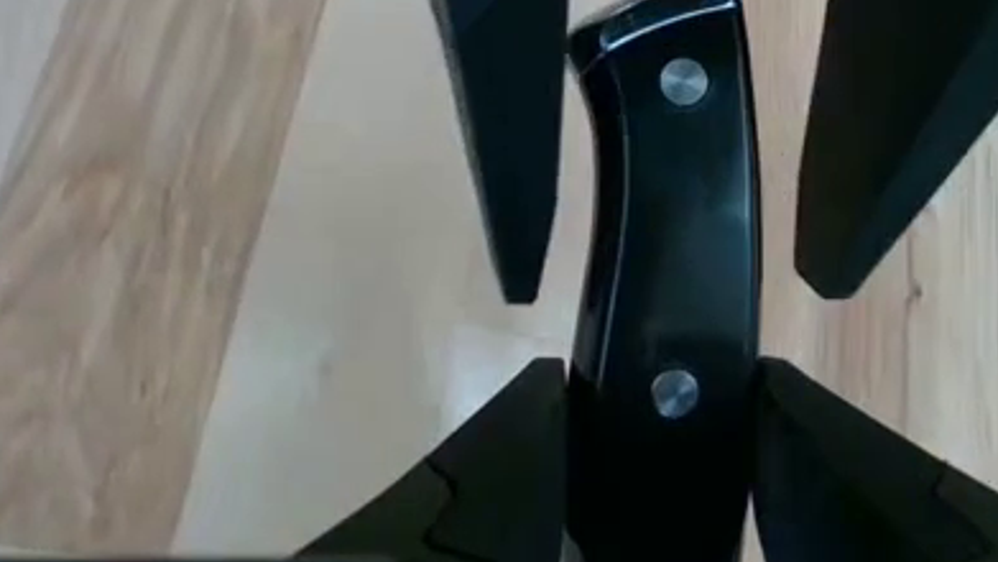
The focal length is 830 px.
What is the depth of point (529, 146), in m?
0.087
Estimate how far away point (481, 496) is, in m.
0.068
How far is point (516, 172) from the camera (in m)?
0.088
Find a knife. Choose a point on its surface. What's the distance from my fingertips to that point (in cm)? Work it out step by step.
Where the fingertips would meet: pixel (664, 395), depth ≈ 10.9 cm
Knife: pixel (654, 274), depth ≈ 9.4 cm
Ahead = object depth − fingertip depth = 9.4 − 10.9 = -1.5 cm
Right of the fingertips ≈ -0.3 cm
Down from the fingertips ≈ -1.6 cm
Distance = √(ahead² + right² + down²) = √((-1.5)² + (-0.3)² + (-1.6)²) = 2.2 cm
